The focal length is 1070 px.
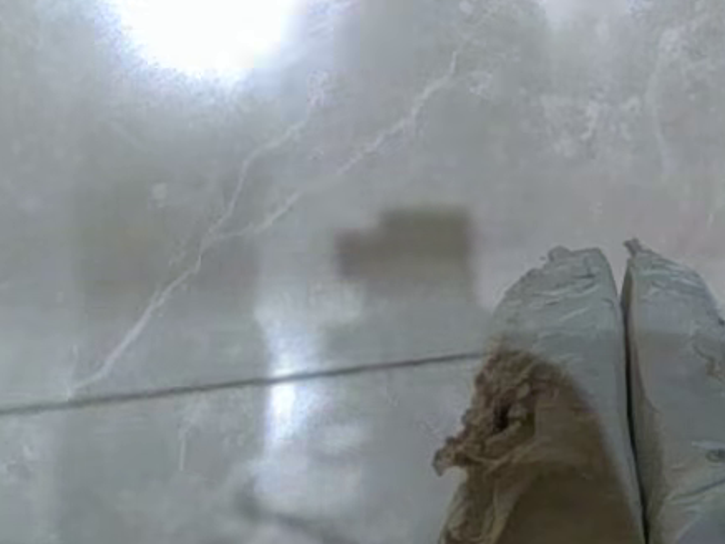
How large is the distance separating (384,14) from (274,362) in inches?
7.70

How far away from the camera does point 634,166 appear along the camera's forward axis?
595 millimetres

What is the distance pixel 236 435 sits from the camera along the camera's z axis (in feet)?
1.972

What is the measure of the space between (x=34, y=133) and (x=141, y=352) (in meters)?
0.123

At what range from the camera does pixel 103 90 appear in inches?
22.26

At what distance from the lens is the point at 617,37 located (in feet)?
1.916

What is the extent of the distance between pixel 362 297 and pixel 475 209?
0.079 metres

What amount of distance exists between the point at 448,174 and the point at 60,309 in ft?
0.708

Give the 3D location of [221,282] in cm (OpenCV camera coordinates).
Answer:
(-7.3, 0.6, 58.6)

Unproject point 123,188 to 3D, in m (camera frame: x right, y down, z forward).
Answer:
(-0.120, -0.042, 0.574)

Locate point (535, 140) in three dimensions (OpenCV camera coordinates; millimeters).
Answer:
(97, -73, 588)

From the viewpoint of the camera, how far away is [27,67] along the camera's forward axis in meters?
0.561

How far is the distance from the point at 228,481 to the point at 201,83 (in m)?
0.216

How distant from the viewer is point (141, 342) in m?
0.588

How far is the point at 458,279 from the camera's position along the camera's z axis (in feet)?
1.958

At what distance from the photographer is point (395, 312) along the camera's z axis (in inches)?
23.49

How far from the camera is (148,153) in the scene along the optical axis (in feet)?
1.879

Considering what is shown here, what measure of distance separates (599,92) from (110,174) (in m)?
0.264
